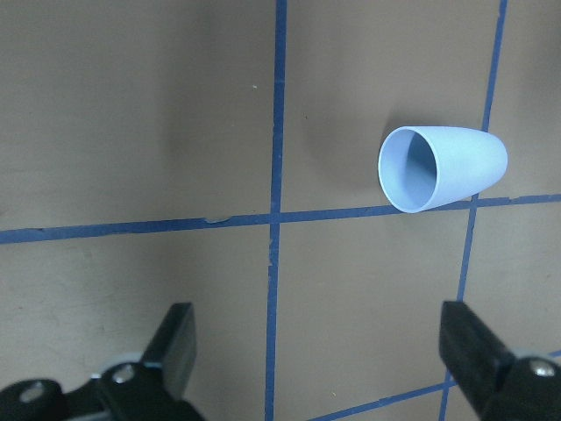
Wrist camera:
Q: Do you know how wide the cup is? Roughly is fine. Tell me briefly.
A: Something like 0.07 m.
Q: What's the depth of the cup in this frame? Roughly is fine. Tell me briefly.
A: 0.35 m or so.
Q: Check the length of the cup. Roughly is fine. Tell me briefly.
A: About 0.12 m, I think.
